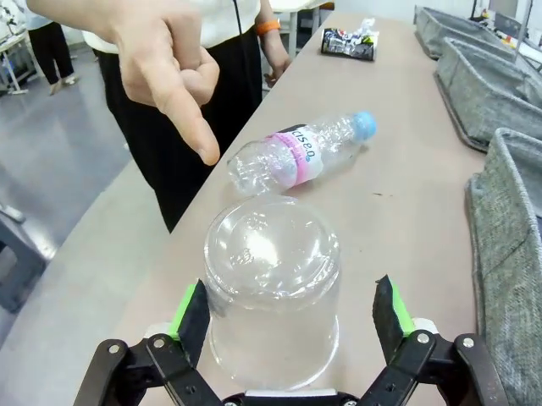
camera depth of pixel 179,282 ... 23 centimetres
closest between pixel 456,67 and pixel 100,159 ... pixel 456,67
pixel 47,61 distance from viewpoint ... 229 centimetres
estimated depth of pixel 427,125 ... 38 centimetres
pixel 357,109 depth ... 40 centimetres
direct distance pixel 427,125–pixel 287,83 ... 22 centimetres
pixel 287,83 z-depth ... 46 centimetres
